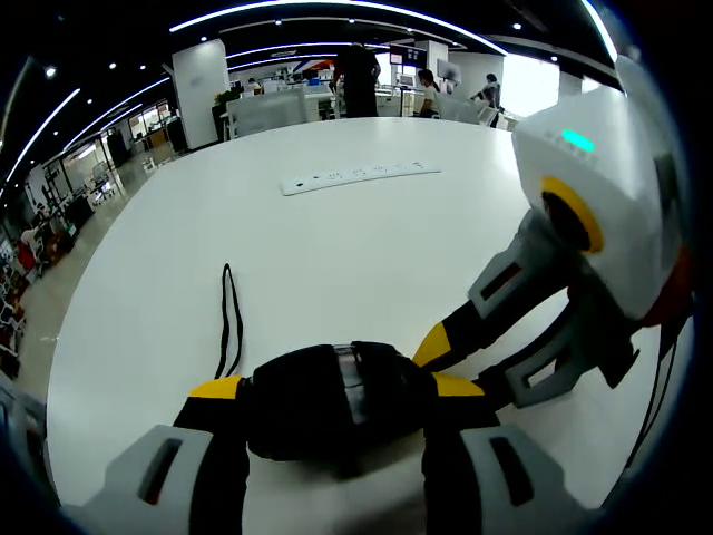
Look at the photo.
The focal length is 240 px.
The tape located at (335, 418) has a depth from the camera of 7 centimetres.
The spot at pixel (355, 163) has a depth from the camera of 42 centimetres.
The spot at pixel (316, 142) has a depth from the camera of 55 centimetres.
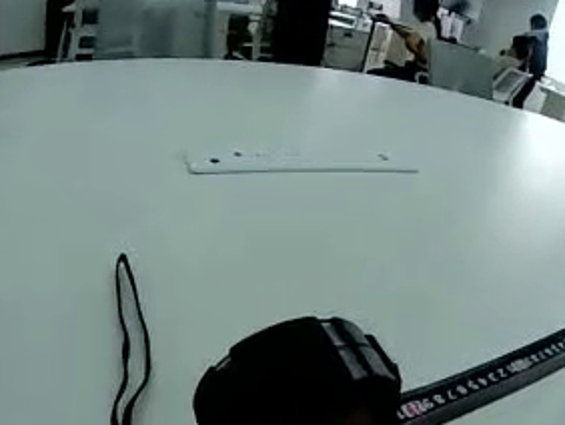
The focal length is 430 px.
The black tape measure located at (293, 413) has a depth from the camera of 13 centimetres.
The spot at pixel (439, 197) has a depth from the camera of 49 centimetres.
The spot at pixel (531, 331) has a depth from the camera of 30 centimetres.
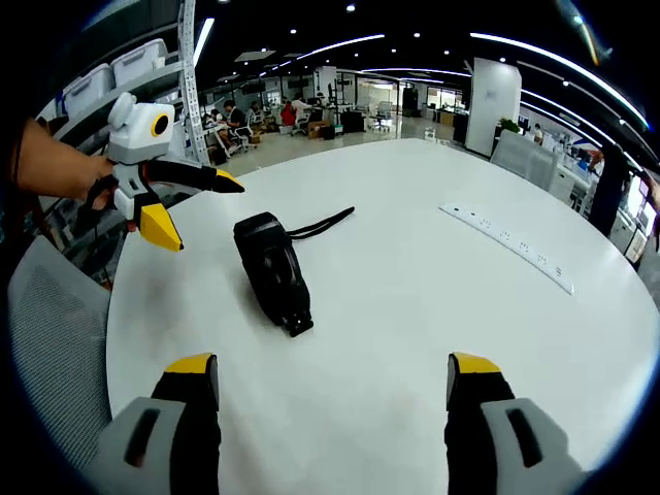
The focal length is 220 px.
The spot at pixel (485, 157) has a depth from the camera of 374 centimetres.
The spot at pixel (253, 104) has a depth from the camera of 448 centimetres.
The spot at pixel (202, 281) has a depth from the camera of 24 centimetres.
